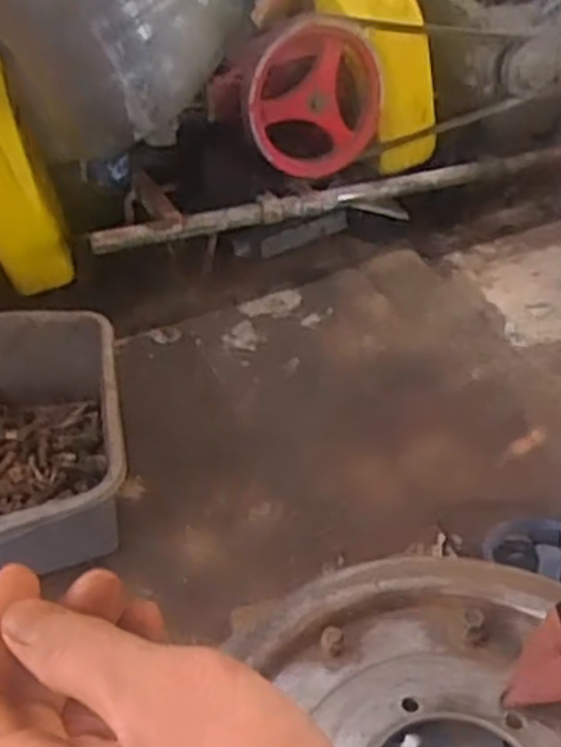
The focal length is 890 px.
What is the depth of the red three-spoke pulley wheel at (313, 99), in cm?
111.1
